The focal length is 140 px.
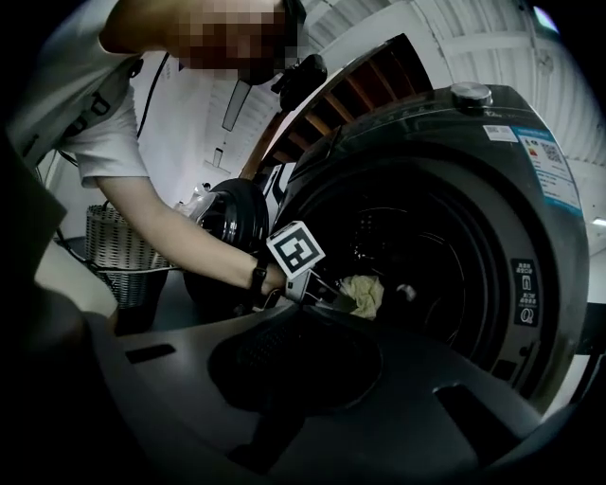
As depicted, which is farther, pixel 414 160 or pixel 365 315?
pixel 365 315

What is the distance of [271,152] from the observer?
143.6 centimetres

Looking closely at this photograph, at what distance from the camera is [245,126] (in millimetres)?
2300

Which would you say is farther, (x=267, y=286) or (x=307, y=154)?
(x=307, y=154)

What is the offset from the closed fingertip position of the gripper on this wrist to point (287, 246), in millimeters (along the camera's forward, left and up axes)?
(84, 16, 39)

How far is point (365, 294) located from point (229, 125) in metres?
3.004

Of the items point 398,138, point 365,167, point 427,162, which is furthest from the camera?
point 365,167

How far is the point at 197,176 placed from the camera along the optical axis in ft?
13.010

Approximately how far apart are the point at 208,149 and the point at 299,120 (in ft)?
12.085

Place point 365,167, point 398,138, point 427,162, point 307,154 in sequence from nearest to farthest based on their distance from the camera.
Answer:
point 427,162 < point 398,138 < point 365,167 < point 307,154

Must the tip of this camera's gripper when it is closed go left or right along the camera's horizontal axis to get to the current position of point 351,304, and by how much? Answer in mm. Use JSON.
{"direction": "right", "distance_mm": 90}

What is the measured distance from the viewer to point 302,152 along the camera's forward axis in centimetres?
148.5

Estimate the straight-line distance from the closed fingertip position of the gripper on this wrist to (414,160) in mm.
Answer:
220

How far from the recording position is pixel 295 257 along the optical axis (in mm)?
190

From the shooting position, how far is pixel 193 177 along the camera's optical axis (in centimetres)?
354.8

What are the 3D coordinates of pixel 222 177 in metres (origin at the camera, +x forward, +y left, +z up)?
(4.782, 3.162, 2.258)

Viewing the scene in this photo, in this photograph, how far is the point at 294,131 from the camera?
1.291m

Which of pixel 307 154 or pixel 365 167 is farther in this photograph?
pixel 307 154

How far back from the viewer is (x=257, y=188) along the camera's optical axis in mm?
430

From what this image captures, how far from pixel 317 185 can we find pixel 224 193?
318 millimetres

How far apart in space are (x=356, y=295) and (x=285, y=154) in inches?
67.70

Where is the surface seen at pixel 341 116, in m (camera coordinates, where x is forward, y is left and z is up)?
(1.163, -0.373, 1.209)

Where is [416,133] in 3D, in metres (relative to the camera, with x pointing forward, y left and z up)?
(0.139, -0.154, 0.142)

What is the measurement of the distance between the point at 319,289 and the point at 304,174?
0.284 metres

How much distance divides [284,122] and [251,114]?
1108 mm

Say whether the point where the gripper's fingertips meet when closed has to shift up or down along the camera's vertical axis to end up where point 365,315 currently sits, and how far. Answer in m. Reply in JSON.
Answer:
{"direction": "down", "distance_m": 0.085}

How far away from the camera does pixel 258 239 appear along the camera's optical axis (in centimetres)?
38.0
